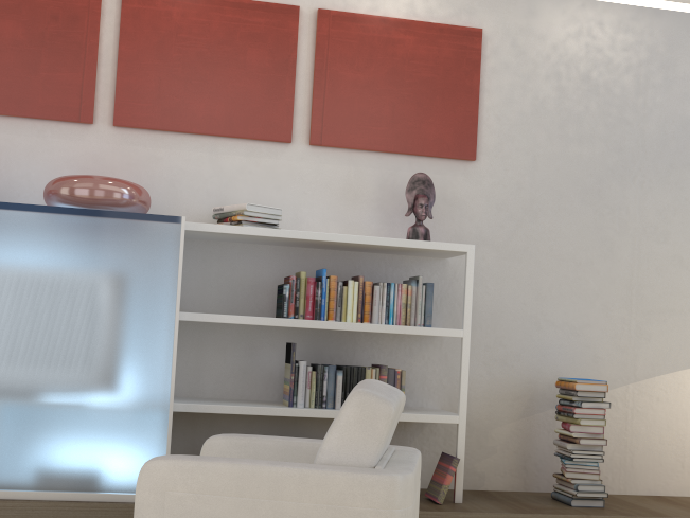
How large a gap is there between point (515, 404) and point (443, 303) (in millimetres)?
746

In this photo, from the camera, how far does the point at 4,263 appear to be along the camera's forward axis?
14.3 feet

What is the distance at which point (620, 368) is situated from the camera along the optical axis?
5791mm

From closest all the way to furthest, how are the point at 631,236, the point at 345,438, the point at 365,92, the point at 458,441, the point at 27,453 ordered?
the point at 345,438
the point at 27,453
the point at 458,441
the point at 365,92
the point at 631,236

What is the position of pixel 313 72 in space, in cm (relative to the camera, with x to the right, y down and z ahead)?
(-19, -108, 548)

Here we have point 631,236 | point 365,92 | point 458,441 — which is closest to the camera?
point 458,441

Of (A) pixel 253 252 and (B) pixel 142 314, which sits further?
(A) pixel 253 252

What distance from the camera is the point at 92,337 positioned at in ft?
14.6

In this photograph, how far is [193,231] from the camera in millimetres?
4841

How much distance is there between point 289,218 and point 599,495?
7.54ft

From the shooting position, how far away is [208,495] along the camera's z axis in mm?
3069

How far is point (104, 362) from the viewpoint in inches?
175

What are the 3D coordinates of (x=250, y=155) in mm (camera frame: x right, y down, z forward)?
(-540, -592, 5367)

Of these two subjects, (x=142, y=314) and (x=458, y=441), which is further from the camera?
(x=458, y=441)

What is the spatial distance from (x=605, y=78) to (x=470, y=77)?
895 millimetres

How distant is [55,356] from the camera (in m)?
4.39

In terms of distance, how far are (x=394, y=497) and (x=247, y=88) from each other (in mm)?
2992

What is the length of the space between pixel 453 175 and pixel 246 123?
127cm

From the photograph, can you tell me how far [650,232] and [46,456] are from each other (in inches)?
150

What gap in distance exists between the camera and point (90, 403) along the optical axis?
14.5ft

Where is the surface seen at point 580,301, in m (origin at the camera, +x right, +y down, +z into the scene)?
(1.42, 0.26, 5.76)

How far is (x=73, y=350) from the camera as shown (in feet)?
14.5
